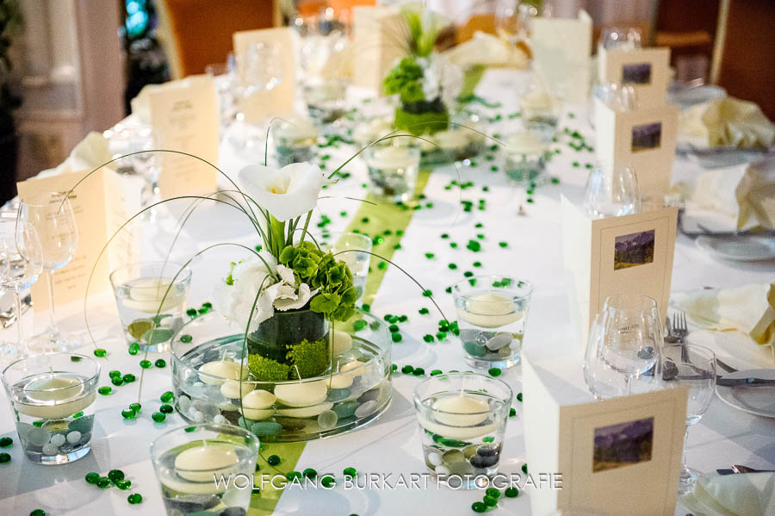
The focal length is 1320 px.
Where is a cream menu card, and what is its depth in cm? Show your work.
Position in the image: (616, 259)
Opposite edges: (567, 285), (676, 225)
Span in pixels = √((676 - 567)² + (285 - 225)²) = 124 px
True span ≈ 12.5 cm
Depth = focal length × true span / span in pixels = 1320 × 12.5 / 124 = 133.1 cm
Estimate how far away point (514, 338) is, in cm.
139.2
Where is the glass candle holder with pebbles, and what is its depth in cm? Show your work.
Position in the image: (284, 400)
Opposite edges: (172, 380), (389, 383)
Span in pixels = √((389 - 172)² + (383 - 380)²) = 217 px
True span ≈ 20.9 cm
Depth = focal length × true span / span in pixels = 1320 × 20.9 / 217 = 127.1 cm
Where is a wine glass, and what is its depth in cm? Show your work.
Position in the image: (53, 256)
Opposite edges: (50, 192), (55, 349)
Span in pixels = √((55 - 50)² + (349 - 192)²) = 157 px
True span ≈ 16.9 cm
Depth = focal length × true span / span in pixels = 1320 × 16.9 / 157 = 142.1 cm
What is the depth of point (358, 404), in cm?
127.2
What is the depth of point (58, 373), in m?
1.25
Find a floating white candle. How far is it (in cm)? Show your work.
Position in the image: (489, 311)
Opposite edges: (457, 310), (521, 312)
Span in pixels = √((521 - 457)² + (312 - 310)²) = 64 px
True span ≈ 6.7 cm
Depth = focal length × true span / span in pixels = 1320 × 6.7 / 64 = 138.2 cm
